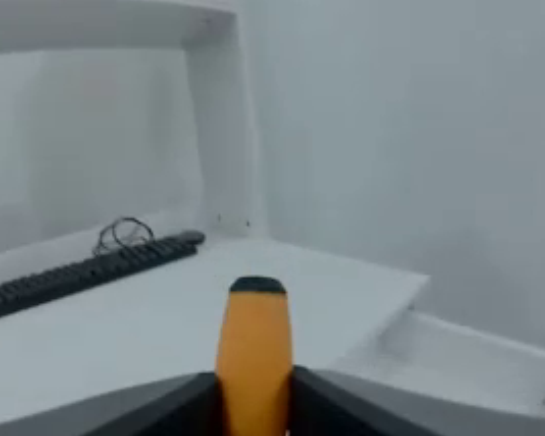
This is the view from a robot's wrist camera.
Camera distance of pixel (223, 5) (cm)? Use a full sentence.
Pixel (223, 5) is at a depth of 51.1 centimetres.
Estimate the camera's range to pixel (425, 363). Measure in cm. Use a full sentence.
The estimated depth of pixel (425, 363) from the camera is 39.5 centimetres.
How much distance separates the camera from the screwdriver located at (254, 361) (cm)? Use a full sentence.
The range from the camera to the screwdriver located at (254, 361) is 9.4 centimetres.
